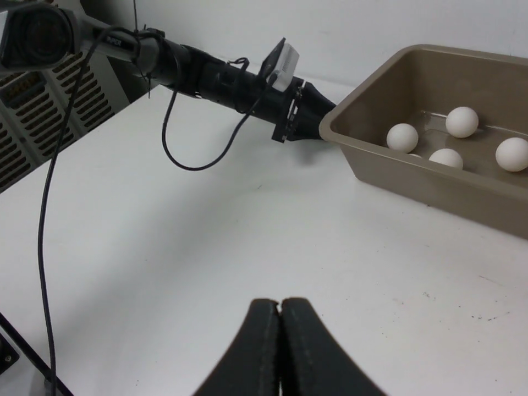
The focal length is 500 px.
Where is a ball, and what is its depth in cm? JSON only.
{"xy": [463, 119], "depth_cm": 63.9}
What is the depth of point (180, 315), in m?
0.572
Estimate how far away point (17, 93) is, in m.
0.980
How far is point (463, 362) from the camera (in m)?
0.456
